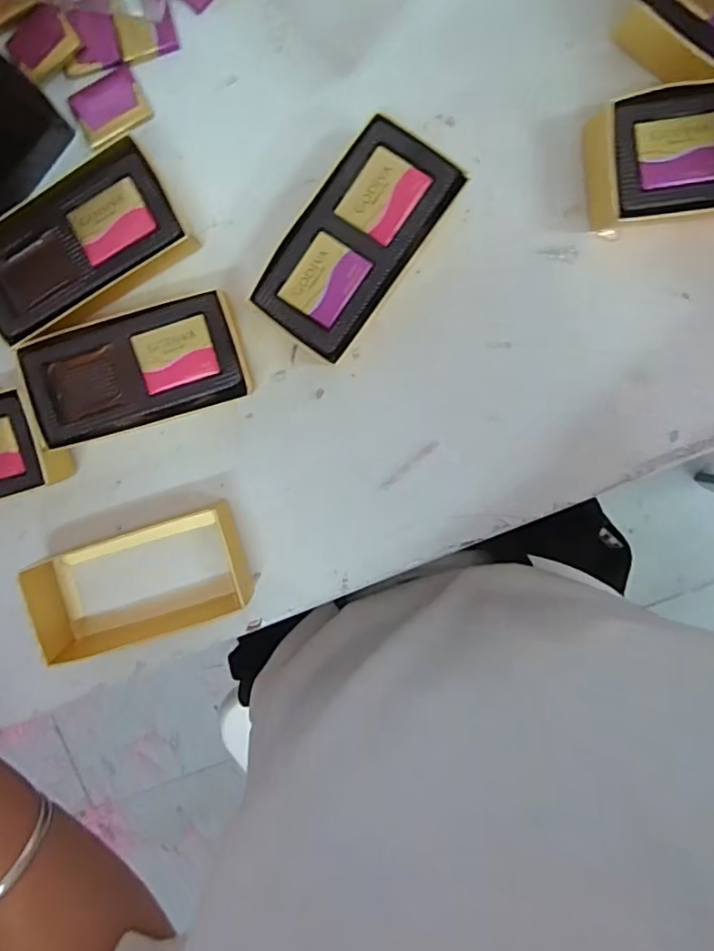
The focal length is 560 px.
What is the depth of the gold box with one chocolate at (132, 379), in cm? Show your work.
Edge pixels: (29, 400), (235, 339)
Actual span ≈ 11.6 cm
Span in pixels = √((235 - 29)² + (400 - 339)²) = 215 px
Depth = focal length · actual span / span in pixels = 560 · 11.6 / 215 = 30.2 cm
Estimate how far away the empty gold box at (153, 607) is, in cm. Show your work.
Edge pixels: (29, 619), (244, 550)
Actual span ≈ 12.6 cm
Span in pixels = √((244 - 29)² + (619 - 550)²) = 226 px
Depth = focal length · actual span / span in pixels = 560 · 12.6 / 226 = 31.2 cm
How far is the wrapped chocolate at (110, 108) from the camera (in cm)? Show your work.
Edge pixels: (77, 126), (141, 89)
Actual span ≈ 4.1 cm
Span in pixels = √((141 - 77)² + (126 - 89)²) = 74 px
Depth = focal length · actual span / span in pixels = 560 · 4.1 / 74 = 31.0 cm
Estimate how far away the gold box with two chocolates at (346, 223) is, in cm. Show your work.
Edge pixels: (425, 142), (289, 334)
Actual span ≈ 12.2 cm
Span in pixels = √((425 - 289)² + (334 - 142)²) = 235 px
Depth = focal length · actual span / span in pixels = 560 · 12.2 / 235 = 29.1 cm
